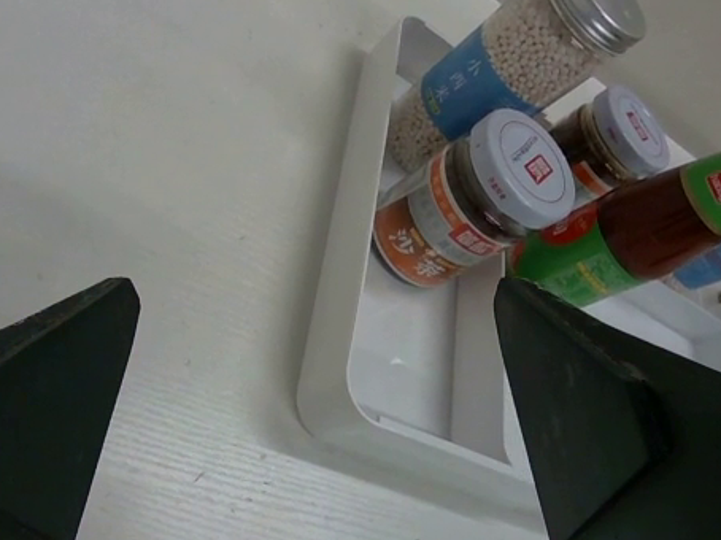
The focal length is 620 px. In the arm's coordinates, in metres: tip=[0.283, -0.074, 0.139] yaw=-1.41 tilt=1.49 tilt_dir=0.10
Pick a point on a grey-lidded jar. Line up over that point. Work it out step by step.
Grey-lidded jar: pixel (575, 16)
Where the gripper would land: (131, 419)
Offset right in the image ≈ 0.127 m
Offset up in the image ≈ 0.172 m
Image right, in the arm's axes = (cos(yaw), sin(yaw)) = (cos(-1.41), sin(-1.41)) = (0.160, -0.987)
Image up, in the arm's axes = (-sin(yaw), cos(yaw)) = (0.987, 0.160)
Move = offset right * image right + offset up * image up = 0.127 * (0.160, -0.987) + 0.172 * (0.987, 0.160) = (0.190, -0.098) m
Goal = tip + move = (0.283, -0.074) + (0.190, -0.098) = (0.473, -0.172) m
Length of the move = sqrt(0.190^2 + (-0.098)^2) = 0.214 m
Lined up before moving (within 0.02 m)? 0.214 >= 0.02, so no
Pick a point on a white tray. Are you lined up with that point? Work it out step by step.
White tray: pixel (416, 404)
Where the gripper would land: (131, 419)
Offset right in the image ≈ 0.141 m
Offset up in the image ≈ 0.030 m
Image right, in the arm's axes = (cos(yaw), sin(yaw)) = (cos(-1.41), sin(-1.41)) = (0.160, -0.987)
Image up, in the arm's axes = (-sin(yaw), cos(yaw)) = (0.987, 0.160)
Move = offset right * image right + offset up * image up = 0.141 * (0.160, -0.987) + 0.030 * (0.987, 0.160) = (0.052, -0.134) m
Goal = tip + move = (0.283, -0.074) + (0.052, -0.134) = (0.335, -0.208) m
Length of the move = sqrt(0.052^2 + (-0.134)^2) = 0.144 m
Lined up (within 0.02 m)? 0.144 >= 0.02, so no
